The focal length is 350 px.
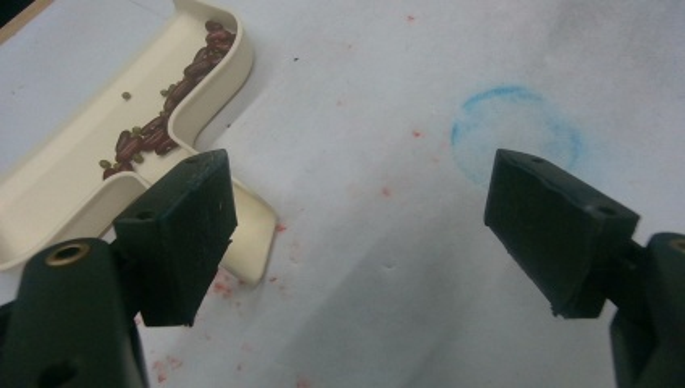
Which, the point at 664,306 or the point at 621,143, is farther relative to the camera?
the point at 621,143

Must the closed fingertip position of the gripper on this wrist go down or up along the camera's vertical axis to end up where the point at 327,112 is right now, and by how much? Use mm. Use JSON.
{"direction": "up", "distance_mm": 34}

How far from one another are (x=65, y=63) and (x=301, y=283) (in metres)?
0.260

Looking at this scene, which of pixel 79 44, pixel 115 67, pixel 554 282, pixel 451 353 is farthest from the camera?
pixel 79 44

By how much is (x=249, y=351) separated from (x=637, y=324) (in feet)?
0.371

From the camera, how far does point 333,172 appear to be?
0.152 metres

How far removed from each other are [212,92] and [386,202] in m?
0.106

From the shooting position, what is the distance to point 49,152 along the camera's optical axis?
8.37 inches

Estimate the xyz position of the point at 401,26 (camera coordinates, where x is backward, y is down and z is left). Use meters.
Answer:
(-0.180, -0.086, -0.030)

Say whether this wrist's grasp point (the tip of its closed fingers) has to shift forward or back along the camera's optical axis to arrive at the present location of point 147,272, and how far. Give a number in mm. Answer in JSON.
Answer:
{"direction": "back", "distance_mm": 36}

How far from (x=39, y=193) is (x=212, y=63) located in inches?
4.90

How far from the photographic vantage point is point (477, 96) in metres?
0.150

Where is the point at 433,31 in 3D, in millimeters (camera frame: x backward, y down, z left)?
(-173, -80, -45)

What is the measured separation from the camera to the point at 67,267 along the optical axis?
0.064 m

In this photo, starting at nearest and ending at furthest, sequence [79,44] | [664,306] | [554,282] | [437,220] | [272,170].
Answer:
[664,306] < [554,282] < [437,220] < [272,170] < [79,44]

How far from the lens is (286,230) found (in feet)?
0.475

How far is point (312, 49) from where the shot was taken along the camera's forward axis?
190mm

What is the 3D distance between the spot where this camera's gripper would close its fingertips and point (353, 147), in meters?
0.049

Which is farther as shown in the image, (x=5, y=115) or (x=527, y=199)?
(x=5, y=115)

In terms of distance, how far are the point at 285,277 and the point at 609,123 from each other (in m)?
0.135

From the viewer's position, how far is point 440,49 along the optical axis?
0.546ft

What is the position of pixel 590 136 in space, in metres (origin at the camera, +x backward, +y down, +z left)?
(-0.129, -0.021, -0.092)

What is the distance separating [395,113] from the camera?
15.7 centimetres

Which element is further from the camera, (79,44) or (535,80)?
(79,44)

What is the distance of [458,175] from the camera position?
13.6cm

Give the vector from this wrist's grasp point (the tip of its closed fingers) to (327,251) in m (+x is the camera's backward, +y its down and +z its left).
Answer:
(-0.029, 0.027, 0.011)
